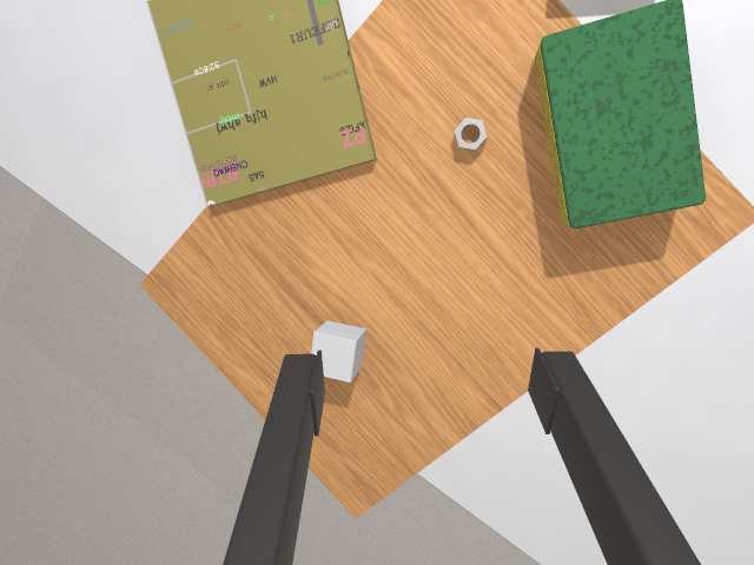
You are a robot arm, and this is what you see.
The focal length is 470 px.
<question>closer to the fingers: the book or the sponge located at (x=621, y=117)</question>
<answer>sponge</answer>
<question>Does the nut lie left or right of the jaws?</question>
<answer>right</answer>
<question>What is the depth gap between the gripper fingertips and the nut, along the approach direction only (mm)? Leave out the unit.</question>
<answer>238</answer>
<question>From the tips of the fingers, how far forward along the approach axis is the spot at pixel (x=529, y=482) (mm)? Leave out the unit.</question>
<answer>158</answer>
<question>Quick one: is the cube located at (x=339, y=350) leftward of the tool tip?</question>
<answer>Yes.</answer>
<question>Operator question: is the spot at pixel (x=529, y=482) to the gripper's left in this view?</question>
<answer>No.</answer>
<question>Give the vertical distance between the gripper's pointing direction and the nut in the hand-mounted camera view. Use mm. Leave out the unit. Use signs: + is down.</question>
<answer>-15</answer>
